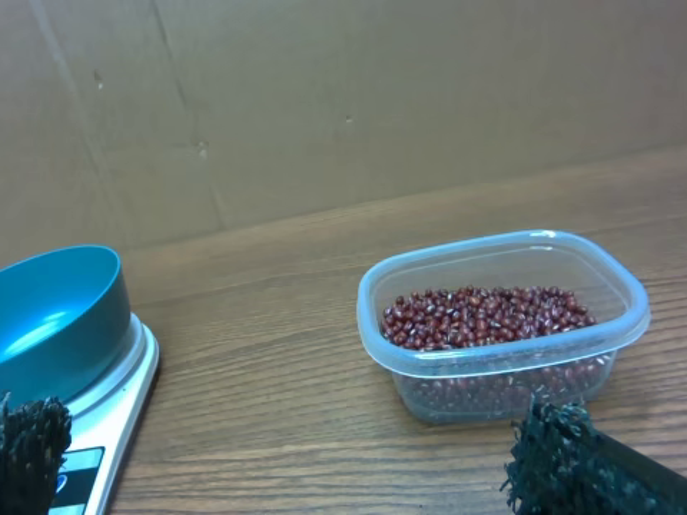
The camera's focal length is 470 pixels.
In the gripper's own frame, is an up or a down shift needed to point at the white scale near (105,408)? down
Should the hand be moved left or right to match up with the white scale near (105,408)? left
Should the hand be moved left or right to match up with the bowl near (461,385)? right
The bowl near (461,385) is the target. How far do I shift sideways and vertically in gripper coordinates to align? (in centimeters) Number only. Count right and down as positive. 9.2, 10.4
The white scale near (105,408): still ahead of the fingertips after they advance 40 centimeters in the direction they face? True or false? false
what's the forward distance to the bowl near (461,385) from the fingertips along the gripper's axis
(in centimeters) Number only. 13.6
